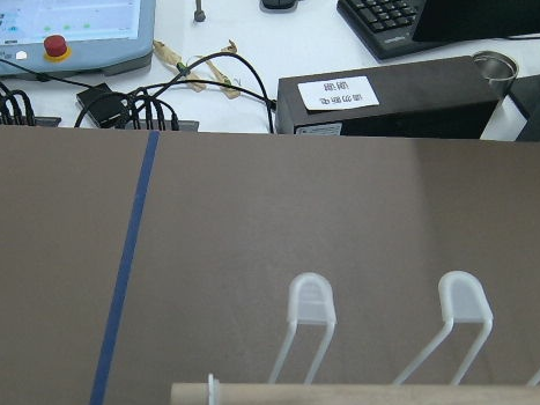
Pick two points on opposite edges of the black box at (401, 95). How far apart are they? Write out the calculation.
Physical span ≈ 23.4 cm
Endpoints: (278, 93), (498, 98)
Apparent span = √((498 − 278)² + (98 − 93)²) = 220 px
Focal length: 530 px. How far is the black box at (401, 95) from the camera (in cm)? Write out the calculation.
Depth = focal length × physical span ÷ apparent span = 530 × 23.4 ÷ 220 = 56.4 cm
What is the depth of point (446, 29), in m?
0.520
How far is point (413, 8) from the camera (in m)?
0.758
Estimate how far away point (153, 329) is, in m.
0.407
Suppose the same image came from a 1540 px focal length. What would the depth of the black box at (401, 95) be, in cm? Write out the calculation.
Depth = focal length × physical span ÷ apparent span = 1540 × 23.4 ÷ 220 = 163.8 cm
